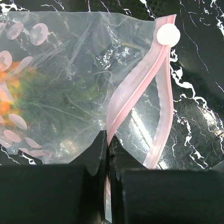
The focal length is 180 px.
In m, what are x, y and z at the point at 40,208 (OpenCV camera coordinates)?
(-0.012, 0.016, 0.030)

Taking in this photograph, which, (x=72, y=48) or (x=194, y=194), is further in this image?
(x=72, y=48)

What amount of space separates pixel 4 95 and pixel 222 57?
1.374 ft

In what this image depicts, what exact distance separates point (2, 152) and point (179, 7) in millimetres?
433

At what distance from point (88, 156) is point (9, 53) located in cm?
32.2

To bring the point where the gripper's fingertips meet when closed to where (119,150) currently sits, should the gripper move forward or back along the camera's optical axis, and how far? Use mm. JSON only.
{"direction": "back", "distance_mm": 45}

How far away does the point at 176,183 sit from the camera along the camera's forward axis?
0.109 feet

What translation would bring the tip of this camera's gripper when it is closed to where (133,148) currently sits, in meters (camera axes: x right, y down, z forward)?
(0.044, 0.052, 0.206)

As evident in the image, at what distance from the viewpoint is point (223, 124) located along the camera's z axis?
361 mm

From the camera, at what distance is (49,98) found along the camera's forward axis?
338 mm

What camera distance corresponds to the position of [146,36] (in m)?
0.34

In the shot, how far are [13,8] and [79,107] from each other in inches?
8.48

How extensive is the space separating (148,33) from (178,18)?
0.07 meters

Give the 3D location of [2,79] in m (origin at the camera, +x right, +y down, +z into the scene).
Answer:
(-0.200, -0.059, 0.330)

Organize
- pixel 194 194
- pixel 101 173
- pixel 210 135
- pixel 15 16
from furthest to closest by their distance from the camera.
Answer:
pixel 210 135, pixel 15 16, pixel 101 173, pixel 194 194

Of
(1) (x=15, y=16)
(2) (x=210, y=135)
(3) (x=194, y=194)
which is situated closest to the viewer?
(3) (x=194, y=194)

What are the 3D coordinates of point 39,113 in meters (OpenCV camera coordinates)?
(-0.135, 0.002, 0.339)

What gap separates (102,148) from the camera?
10.7cm

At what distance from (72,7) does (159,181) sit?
0.37m

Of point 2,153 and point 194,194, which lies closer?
point 194,194

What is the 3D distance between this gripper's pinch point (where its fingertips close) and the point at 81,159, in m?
0.06

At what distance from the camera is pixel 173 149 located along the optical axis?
0.36m

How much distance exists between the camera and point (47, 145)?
1.136 feet

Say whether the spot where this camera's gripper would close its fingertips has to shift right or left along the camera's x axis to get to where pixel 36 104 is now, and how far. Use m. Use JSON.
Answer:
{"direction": "left", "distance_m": 0.139}

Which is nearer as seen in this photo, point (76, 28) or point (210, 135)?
point (76, 28)

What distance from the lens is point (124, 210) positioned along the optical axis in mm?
33

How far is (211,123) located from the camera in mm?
360
